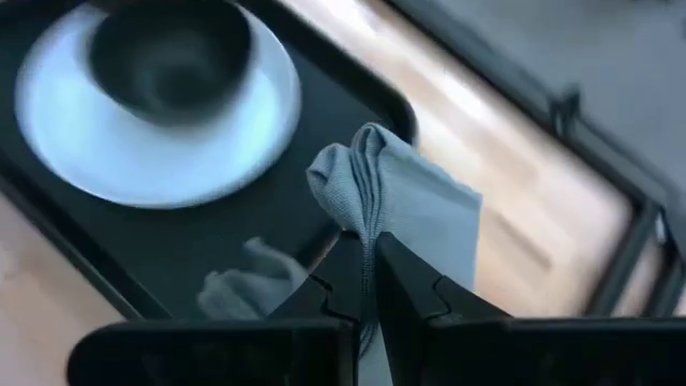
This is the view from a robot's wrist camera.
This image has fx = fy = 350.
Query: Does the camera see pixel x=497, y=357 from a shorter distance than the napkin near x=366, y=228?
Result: Yep.
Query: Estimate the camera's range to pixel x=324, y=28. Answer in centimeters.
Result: 45.7 centimeters.
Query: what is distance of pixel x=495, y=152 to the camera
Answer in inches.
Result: 16.9 inches.
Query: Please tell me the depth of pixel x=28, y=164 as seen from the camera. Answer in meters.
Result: 0.337 meters.
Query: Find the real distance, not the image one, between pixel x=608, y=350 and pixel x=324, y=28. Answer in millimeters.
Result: 483 millimeters.
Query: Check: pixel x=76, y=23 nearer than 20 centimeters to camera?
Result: Nope.
